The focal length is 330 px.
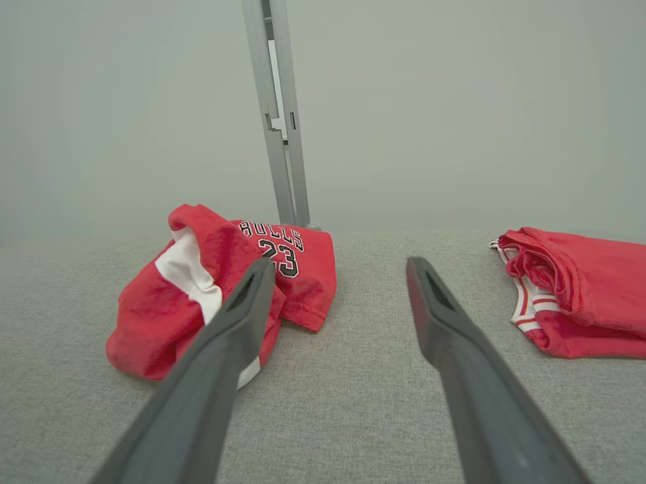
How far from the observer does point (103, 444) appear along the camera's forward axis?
221 millimetres

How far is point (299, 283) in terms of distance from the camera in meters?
0.282

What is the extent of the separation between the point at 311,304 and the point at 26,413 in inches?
9.18

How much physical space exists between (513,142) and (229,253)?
0.670m

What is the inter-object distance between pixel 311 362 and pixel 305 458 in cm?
7.1

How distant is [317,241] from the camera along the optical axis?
1.082 ft

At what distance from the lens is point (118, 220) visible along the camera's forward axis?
0.901 meters

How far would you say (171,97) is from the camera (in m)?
0.731

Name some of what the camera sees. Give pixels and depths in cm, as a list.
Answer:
- folded red garment (609, 296): 26.2 cm

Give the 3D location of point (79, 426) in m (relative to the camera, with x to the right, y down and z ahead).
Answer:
(-0.174, 0.132, 0.234)

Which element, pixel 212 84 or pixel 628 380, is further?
pixel 212 84

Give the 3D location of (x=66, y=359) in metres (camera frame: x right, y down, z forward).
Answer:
(-0.226, 0.104, 0.289)

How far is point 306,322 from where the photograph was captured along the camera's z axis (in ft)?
0.947

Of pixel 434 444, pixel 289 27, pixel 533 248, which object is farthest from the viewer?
pixel 289 27

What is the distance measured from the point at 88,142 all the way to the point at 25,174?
24.0 cm

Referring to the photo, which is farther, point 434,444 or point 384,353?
point 384,353

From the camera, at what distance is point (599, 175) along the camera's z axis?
2.244 feet

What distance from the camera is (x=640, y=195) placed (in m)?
0.690
